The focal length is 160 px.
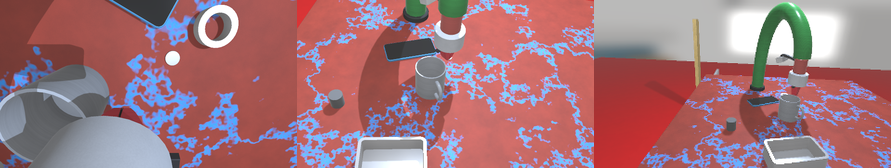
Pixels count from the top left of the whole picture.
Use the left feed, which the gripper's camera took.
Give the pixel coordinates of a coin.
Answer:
(172, 58)

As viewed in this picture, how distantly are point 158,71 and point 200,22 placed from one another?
81 millimetres

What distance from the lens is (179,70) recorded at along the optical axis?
0.221 metres

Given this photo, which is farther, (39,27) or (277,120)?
(277,120)

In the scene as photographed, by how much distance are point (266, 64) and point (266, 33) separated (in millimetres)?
43

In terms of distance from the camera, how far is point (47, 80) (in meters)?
0.148

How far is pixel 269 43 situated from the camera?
0.213m

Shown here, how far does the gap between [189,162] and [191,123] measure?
83 millimetres

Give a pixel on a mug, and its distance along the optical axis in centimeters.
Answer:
(50, 111), 21.0 centimeters

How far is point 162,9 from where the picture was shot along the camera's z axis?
186 mm

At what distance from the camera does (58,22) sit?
0.633ft

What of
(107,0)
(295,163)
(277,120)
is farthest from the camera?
(295,163)

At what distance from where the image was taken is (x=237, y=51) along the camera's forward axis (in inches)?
8.45

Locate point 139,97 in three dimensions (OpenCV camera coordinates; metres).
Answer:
(-0.013, 0.021, 0.233)

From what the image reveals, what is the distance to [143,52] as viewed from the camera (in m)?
0.210

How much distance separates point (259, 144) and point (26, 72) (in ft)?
1.266

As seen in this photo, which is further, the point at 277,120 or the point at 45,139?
the point at 277,120

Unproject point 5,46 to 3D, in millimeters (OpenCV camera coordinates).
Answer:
(-183, -48, 200)

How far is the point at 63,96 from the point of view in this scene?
0.132 meters
